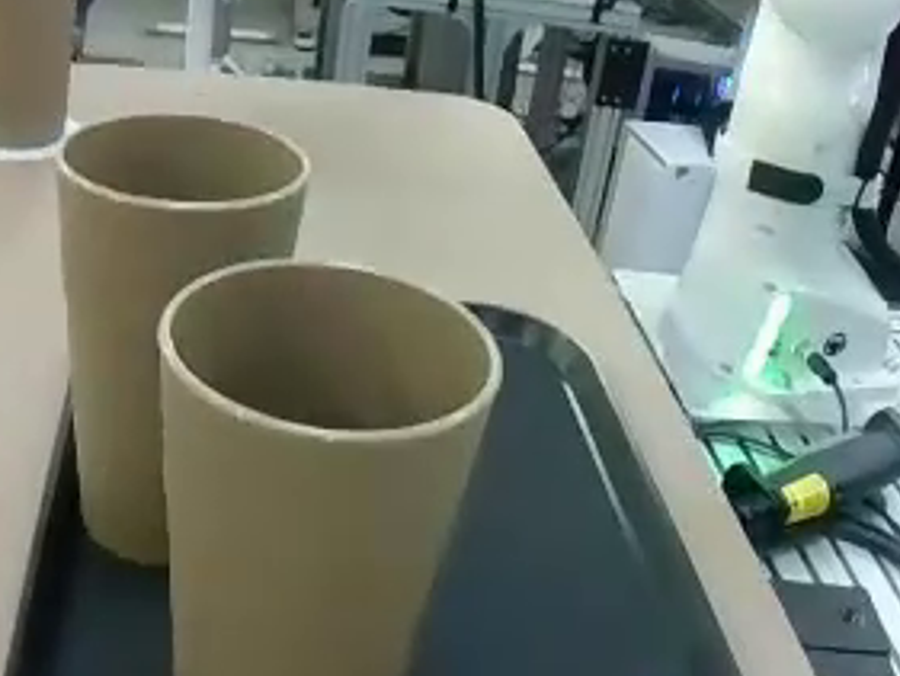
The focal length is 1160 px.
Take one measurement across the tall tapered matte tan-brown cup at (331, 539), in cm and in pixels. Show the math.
Physical span ~ 7.2 cm
Opposite edges: (171, 539), (450, 539)
Span in the image = 450 - 171 = 279 px
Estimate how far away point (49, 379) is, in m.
0.543
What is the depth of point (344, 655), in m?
0.304
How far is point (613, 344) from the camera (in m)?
0.644
